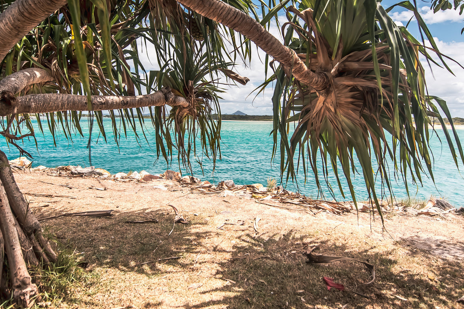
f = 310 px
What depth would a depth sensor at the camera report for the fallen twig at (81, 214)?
Roughly 14.5 ft.
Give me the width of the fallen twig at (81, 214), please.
Roughly 0.2 ft.
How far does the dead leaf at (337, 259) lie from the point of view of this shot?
Roughly 10.6 ft.
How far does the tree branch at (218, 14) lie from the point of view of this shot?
Roughly 7.8 ft.
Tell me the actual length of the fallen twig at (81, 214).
Roughly 3.6 ft.
